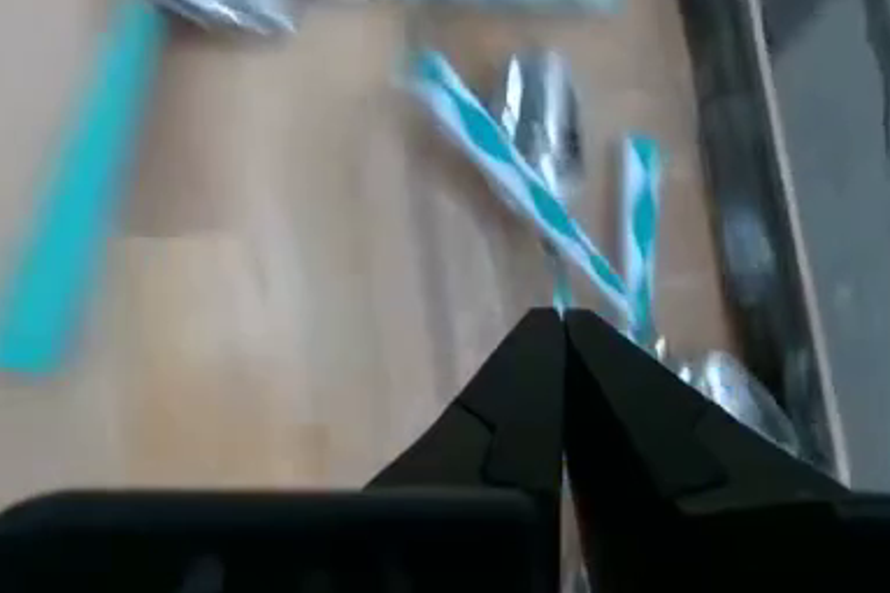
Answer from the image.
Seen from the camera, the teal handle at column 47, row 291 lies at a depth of 20.2 cm.
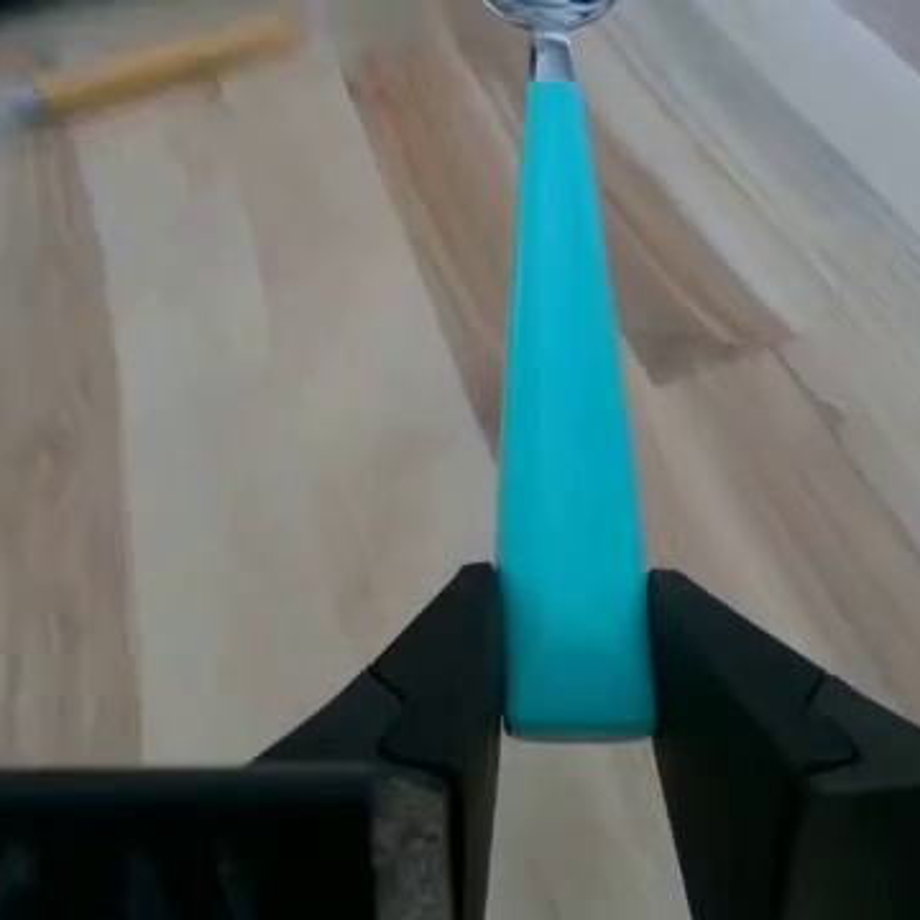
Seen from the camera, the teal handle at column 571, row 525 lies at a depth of 10.2 cm.
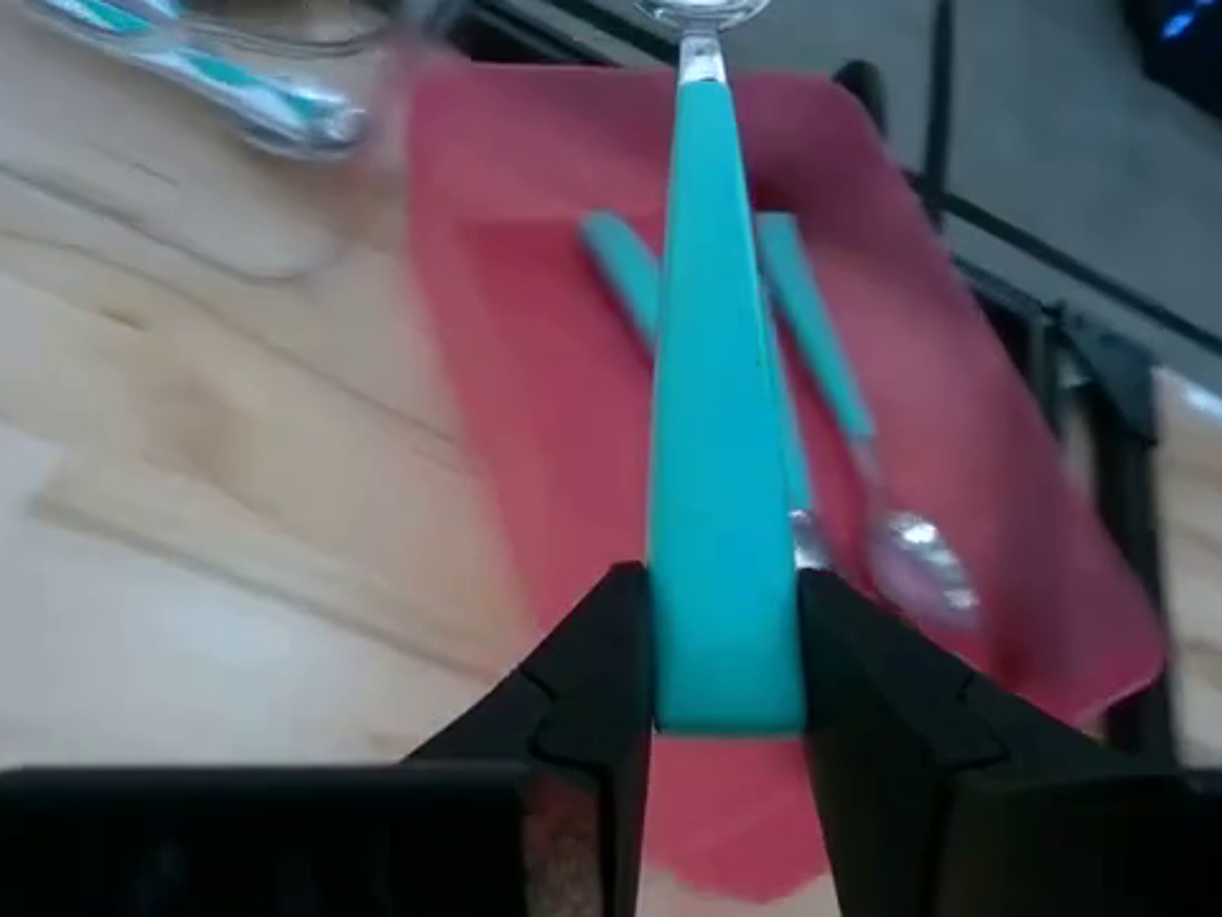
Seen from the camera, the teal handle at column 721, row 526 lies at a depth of 10.2 cm.
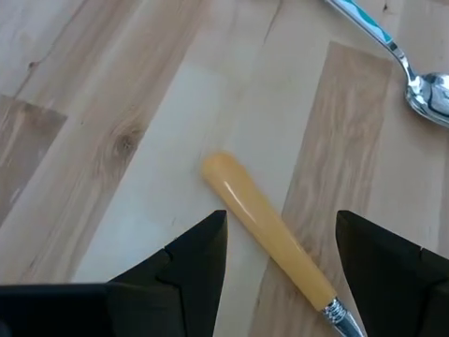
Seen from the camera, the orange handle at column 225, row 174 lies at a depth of 16.5 cm.
